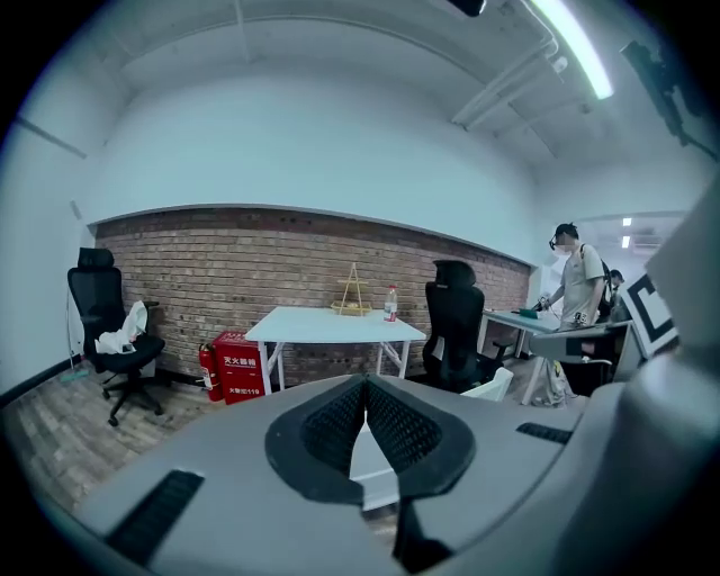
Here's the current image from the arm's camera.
Prompt: How far would I have to move to get from the point at (404, 340) to the point at (298, 270) in a straight line? (in meters) Answer in a sentence.
Response: The point at (404, 340) and the point at (298, 270) sit about 0.858 meters from each other.

Prompt: If I'm looking through this camera, how far away is the point at (404, 340)? (in meters) Answer in a sentence.
Response: Measured from the camera, the point at (404, 340) is 0.743 meters away.

Prompt: Could you tell me how far apart the point at (323, 178) and the point at (488, 385) really are? (in meters) Answer in a sentence.
Response: The 3D distance between the point at (323, 178) and the point at (488, 385) comes to 1.313 meters.

Prompt: Which object lies further away from the lens, the point at (488, 385) or the point at (298, 270)? Answer in a sentence.
Response: Of the two, the point at (488, 385) and the point at (298, 270), the farther is the point at (298, 270).

